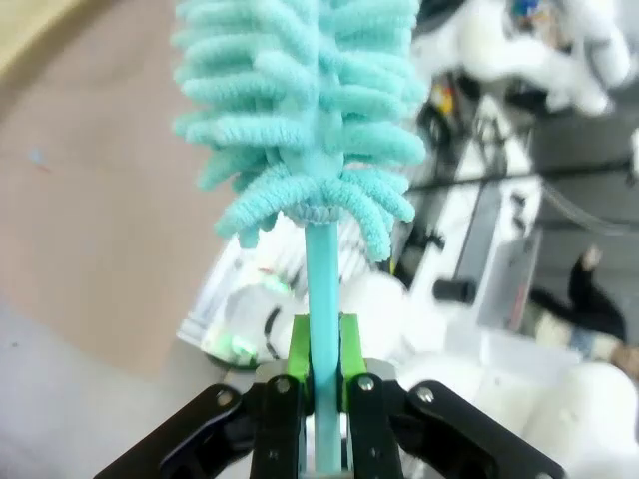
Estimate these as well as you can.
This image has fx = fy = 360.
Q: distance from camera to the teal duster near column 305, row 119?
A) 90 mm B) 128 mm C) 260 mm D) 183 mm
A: A
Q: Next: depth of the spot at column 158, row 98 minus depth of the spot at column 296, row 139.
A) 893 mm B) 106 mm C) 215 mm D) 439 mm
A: D
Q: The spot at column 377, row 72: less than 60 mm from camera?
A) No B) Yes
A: A
